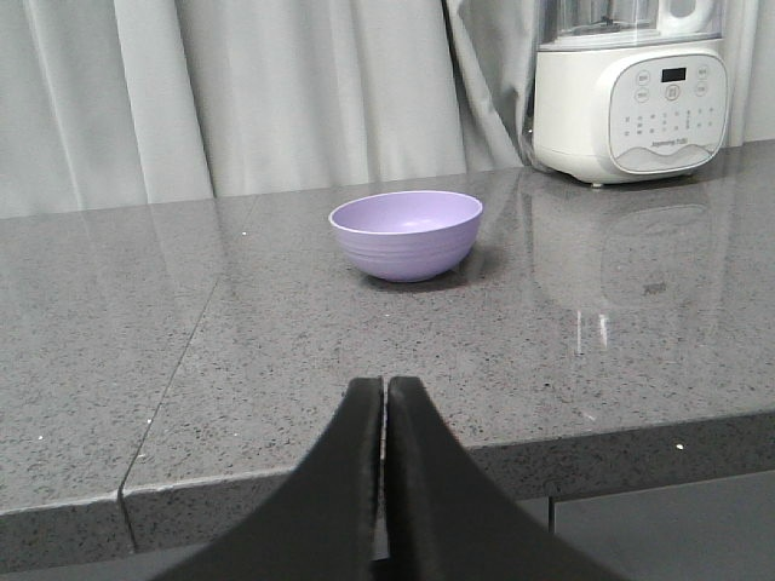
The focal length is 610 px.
Q1. lateral delta fingertips to the bowl
[cm]
A1. right by 1.7 centimetres

Q2. Question for the scene: gripper goes 20 centimetres ahead in its facing direction — is the bowl still beyond it?
A2. yes

